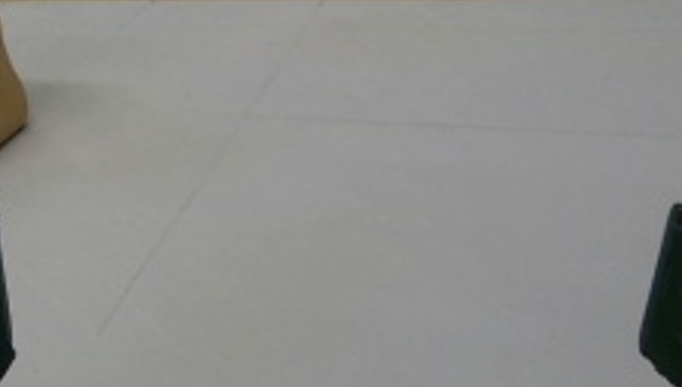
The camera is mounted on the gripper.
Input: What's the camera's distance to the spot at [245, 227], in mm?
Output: roughly 236 mm
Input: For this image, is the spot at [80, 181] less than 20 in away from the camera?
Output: yes
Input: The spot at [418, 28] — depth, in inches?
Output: roughly 14.8 in
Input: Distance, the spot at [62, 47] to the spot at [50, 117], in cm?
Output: roughly 9.6 cm
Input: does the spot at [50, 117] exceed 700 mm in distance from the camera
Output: no
